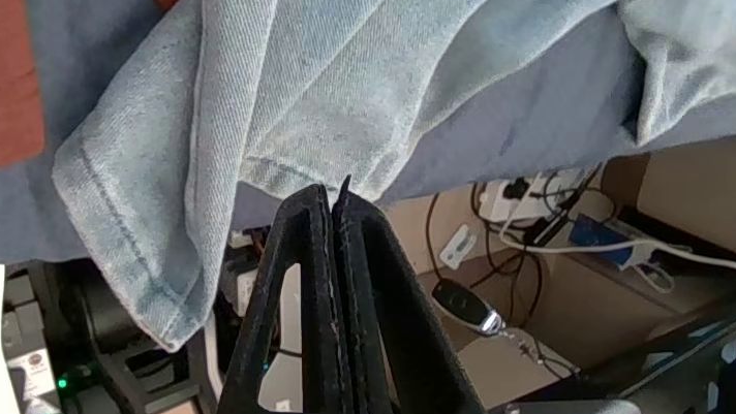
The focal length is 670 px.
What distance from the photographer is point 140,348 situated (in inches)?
30.91

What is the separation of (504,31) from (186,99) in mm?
179

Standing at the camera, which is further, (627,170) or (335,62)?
(627,170)

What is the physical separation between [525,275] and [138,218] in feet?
4.759

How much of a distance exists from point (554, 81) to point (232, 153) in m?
0.277

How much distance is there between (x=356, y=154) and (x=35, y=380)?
57.9 cm

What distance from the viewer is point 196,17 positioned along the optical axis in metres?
0.249

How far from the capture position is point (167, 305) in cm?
26.7

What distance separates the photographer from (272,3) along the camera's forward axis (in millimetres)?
242

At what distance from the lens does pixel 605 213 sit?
5.273 feet

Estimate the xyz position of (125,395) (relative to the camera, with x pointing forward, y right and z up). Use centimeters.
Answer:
(76.4, -28.9, -22.6)

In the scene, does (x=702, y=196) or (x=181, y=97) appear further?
(x=702, y=196)

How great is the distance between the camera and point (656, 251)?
61.57 inches

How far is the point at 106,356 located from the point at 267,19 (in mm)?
638

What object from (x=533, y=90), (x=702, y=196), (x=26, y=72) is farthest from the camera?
(x=702, y=196)

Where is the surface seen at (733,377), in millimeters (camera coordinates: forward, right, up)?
(545, 273, -130)

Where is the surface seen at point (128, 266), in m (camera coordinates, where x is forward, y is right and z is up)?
(0.262, -0.097, -0.024)

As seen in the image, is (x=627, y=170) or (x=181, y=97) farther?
(x=627, y=170)

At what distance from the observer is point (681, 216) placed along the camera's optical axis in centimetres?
143.1

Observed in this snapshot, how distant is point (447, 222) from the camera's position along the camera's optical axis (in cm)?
140.0

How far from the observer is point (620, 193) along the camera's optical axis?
1555mm

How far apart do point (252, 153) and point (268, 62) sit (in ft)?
0.161

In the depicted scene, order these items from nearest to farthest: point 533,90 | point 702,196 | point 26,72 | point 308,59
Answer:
point 26,72 → point 308,59 → point 533,90 → point 702,196
